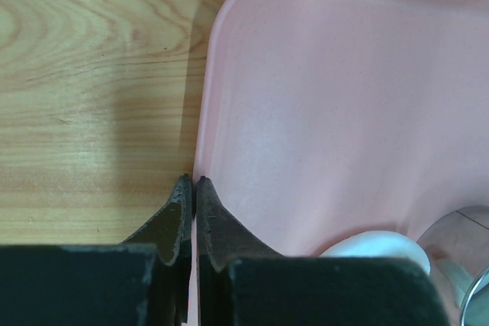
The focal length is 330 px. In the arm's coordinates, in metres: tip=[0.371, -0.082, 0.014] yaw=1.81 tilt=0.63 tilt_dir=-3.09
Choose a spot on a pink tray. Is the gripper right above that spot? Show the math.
Pink tray: at (357, 140)
Going straight down, the gripper lands at: (193, 181)
Gap right in the image ≈ 0.079 m
Gap up in the image ≈ 0.018 m
Image right, in the arm's axes = (cos(yaw), sin(yaw)) = (cos(1.81), sin(1.81)) = (-0.237, 0.972)
Image up, in the arm's axes = (-sin(yaw), cos(yaw)) = (-0.972, -0.237)
Move = gap right × image right + gap up × image up = 0.079 × (-0.237, 0.972) + 0.018 × (-0.972, -0.237) = (-0.036, 0.073) m
Target = tip + move = (0.371, -0.082) + (-0.036, 0.073) = (0.335, -0.009) m
Distance to move = √((-0.036)² + 0.073²) = 0.081 m
Lined up (within 0.02 m)? 0.081 ≥ 0.02, so no
